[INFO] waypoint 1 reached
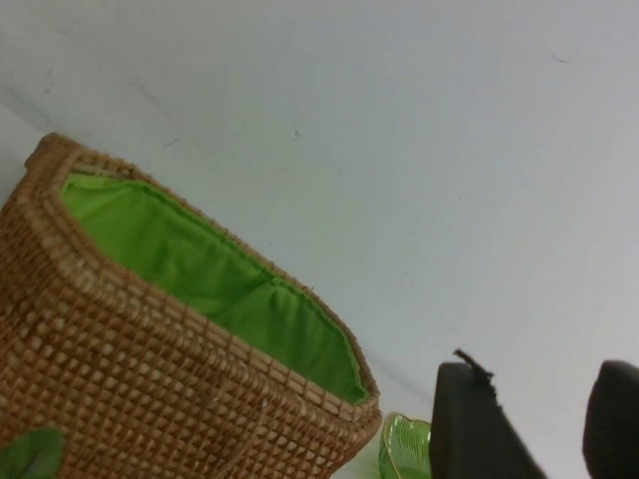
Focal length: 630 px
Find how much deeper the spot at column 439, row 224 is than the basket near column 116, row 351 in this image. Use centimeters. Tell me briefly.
The gap is 49.3 cm.
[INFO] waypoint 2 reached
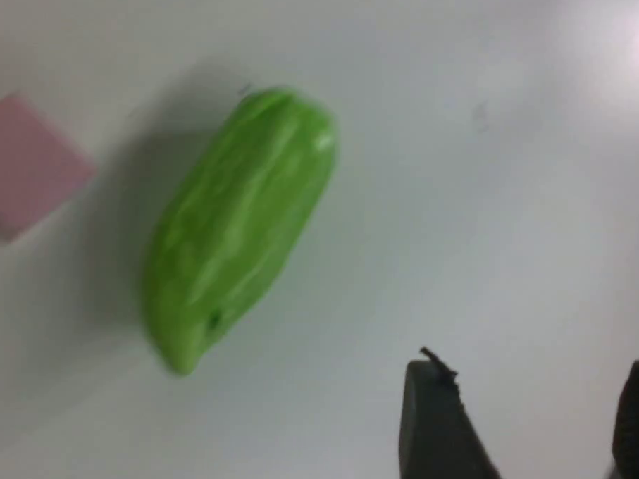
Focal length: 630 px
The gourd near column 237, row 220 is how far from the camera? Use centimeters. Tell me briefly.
Close to 21.9 cm.
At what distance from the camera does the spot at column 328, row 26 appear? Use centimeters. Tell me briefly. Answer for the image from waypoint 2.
It's 34.0 cm away.
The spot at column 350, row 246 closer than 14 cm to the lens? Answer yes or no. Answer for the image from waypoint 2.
No
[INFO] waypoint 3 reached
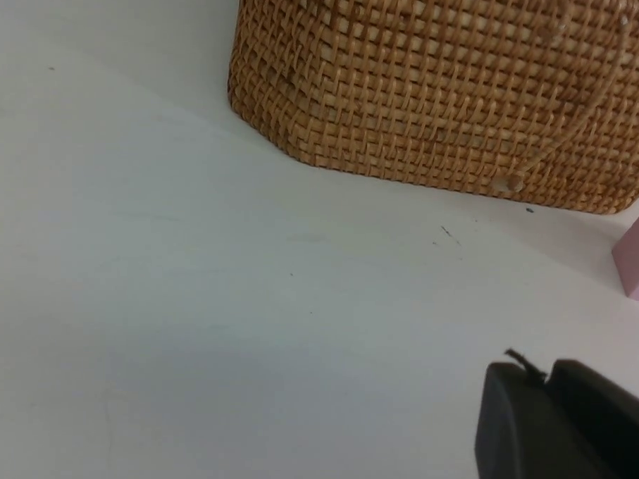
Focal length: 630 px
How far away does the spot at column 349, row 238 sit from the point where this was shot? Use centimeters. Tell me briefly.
It's about 29.7 cm away.
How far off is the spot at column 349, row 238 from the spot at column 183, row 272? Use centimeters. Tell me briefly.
Approximately 8.3 cm.
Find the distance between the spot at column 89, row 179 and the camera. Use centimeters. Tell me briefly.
That's 27.3 cm.
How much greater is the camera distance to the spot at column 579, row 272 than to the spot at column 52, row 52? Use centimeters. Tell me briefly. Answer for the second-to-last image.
It's 16.5 cm deeper.
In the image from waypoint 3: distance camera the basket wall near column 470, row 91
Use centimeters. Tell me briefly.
29.9 cm from the camera.
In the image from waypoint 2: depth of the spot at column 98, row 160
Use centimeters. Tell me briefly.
24.8 cm from the camera.
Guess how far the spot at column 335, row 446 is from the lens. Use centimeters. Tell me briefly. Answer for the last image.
Estimated at 21.9 cm.
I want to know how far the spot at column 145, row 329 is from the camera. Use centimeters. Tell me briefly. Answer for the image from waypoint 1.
The depth is 31.4 cm.
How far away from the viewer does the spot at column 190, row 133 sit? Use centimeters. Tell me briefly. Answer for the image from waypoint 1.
Maybe 74.1 cm.
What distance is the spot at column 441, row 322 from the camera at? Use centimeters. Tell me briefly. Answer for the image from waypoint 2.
Depth: 33.7 cm.
